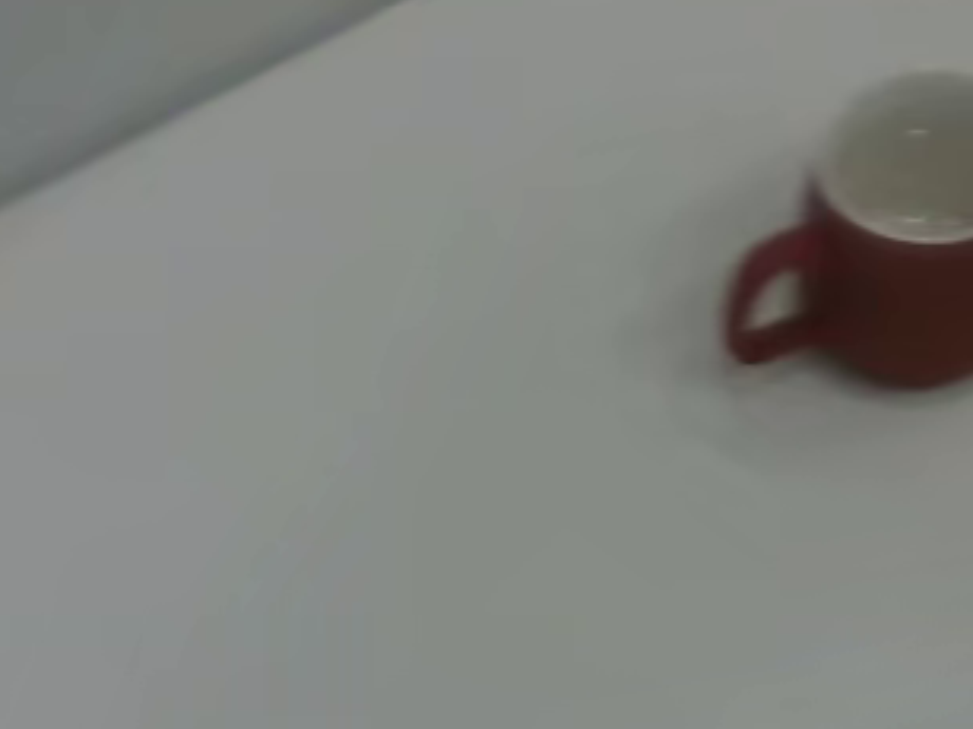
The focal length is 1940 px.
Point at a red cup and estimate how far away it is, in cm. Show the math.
Location: (914, 255)
Endpoints: (871, 377), (921, 74)
Size in pixels = √((921 - 871)² + (377 - 74)²) = 307 px
Actual size ≈ 10.8 cm
Depth = focal length × actual size / size in pixels = 1940 × 10.8 / 307 = 68.2 cm
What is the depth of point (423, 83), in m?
0.821
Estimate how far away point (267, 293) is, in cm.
77.7
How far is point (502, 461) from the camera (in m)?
0.729
